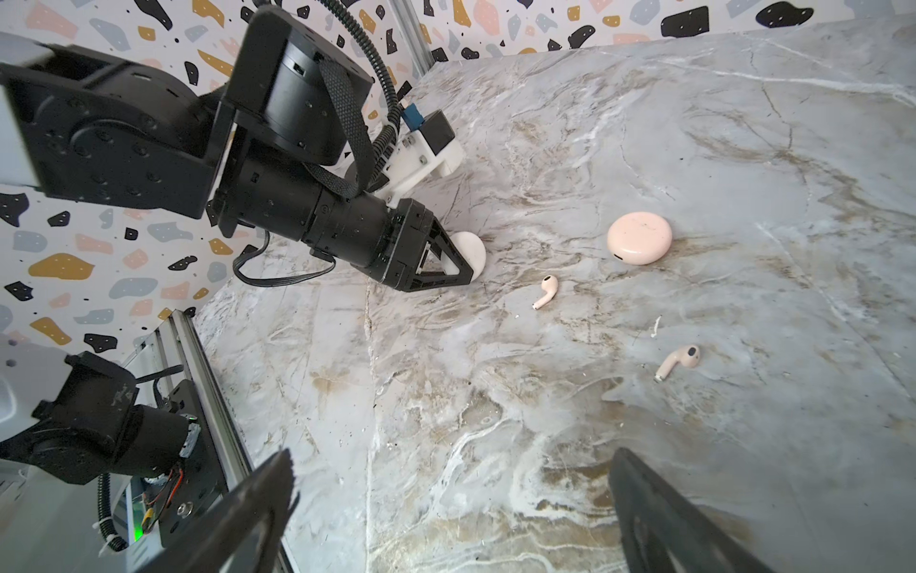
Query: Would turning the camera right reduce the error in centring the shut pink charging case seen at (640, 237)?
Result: yes
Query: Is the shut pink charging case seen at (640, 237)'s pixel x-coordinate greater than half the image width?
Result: yes
